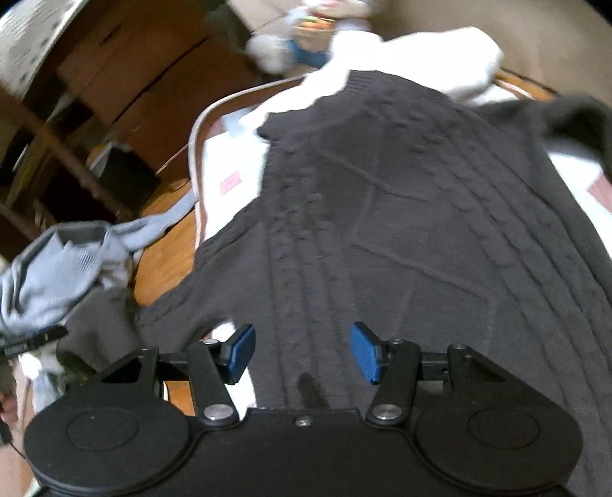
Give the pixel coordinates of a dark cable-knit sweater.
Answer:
[401,229]

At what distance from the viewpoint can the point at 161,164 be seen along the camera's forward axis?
2.062ft

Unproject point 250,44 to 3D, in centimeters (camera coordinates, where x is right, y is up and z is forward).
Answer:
(-11.8, 54.1, 51.6)

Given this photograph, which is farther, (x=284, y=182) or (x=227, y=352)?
(x=284, y=182)

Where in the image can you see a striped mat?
[222,168]

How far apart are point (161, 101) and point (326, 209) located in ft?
1.769

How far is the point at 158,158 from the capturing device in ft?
2.018

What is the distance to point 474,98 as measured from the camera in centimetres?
30.4

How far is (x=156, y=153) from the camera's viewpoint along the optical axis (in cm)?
60.5

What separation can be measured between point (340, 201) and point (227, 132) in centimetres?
42.6

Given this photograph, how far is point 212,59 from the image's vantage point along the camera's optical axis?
48.4cm

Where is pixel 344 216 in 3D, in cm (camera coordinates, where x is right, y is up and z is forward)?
(4.1, 5.3, 26.2)

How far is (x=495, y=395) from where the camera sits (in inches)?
2.21

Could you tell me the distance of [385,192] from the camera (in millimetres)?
257

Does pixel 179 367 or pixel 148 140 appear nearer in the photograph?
pixel 179 367

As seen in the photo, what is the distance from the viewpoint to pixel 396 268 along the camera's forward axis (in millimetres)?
218

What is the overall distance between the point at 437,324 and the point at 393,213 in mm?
107

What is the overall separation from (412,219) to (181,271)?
1.262 feet

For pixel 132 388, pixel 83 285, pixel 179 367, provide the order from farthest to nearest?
pixel 83 285 → pixel 179 367 → pixel 132 388
